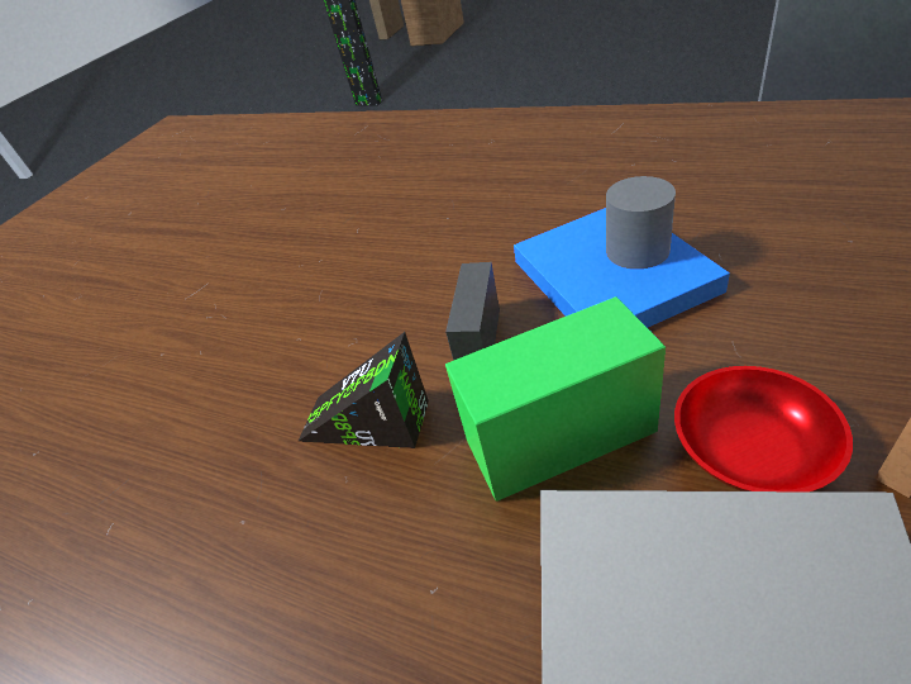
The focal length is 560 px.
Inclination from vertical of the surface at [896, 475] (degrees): 0°
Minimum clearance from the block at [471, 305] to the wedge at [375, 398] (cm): 2.9 cm
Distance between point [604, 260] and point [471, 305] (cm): 13.1 cm
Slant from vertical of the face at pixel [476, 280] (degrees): 90°
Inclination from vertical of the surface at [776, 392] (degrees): 37°
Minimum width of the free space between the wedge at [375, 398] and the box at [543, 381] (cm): 3.6 cm
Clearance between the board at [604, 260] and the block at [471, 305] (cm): 4.1 cm
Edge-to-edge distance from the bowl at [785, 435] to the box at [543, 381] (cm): 0.8 cm
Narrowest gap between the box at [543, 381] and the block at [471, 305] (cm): 4.5 cm
